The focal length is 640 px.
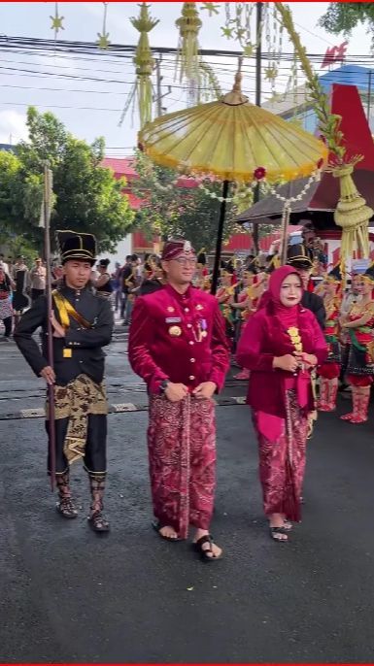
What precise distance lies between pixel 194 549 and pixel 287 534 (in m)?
0.65

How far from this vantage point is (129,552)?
388cm

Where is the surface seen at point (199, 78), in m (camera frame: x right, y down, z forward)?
(0.08, -1.63, 4.09)

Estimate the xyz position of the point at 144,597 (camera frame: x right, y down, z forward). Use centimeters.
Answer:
(-22, 138, 334)

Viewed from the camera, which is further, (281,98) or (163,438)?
(281,98)

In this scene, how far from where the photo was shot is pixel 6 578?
3.54 meters

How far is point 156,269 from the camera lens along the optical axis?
6953 millimetres

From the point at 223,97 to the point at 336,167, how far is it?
1682 millimetres

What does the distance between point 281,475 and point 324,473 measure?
4.78 feet

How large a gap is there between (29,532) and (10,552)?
30cm

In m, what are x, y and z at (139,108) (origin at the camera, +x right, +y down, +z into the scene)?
(-0.32, -1.50, 4.26)

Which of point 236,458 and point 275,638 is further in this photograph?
point 236,458

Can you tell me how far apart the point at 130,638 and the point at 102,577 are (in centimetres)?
64

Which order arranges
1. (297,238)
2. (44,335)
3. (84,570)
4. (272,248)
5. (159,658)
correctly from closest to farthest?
(159,658) → (84,570) → (44,335) → (272,248) → (297,238)

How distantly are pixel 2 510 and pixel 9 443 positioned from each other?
1.67 meters

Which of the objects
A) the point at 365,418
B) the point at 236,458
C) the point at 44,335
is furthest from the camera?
the point at 365,418

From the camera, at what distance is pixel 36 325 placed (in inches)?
167

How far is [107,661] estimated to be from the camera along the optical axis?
9.16 feet

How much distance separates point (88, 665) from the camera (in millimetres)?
2770

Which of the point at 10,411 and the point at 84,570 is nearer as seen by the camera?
the point at 84,570

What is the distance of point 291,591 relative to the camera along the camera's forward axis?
136 inches

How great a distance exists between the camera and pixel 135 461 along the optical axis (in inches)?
225

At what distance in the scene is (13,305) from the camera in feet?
50.3
